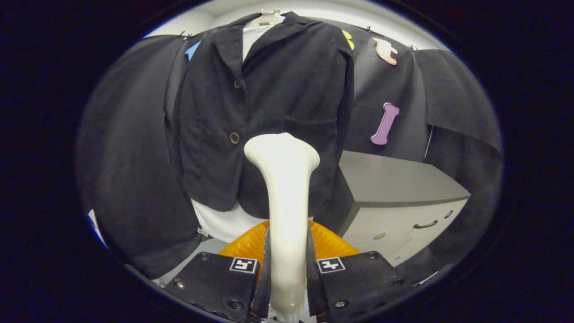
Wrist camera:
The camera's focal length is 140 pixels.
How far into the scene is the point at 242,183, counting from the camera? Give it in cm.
~28.0 centimetres
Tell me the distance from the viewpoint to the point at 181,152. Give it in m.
~0.271 metres
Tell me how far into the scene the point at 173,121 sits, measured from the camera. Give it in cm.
~25.1 centimetres
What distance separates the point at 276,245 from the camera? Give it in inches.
~3.8 inches
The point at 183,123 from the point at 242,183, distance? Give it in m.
~0.214 metres
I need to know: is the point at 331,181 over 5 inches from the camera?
yes
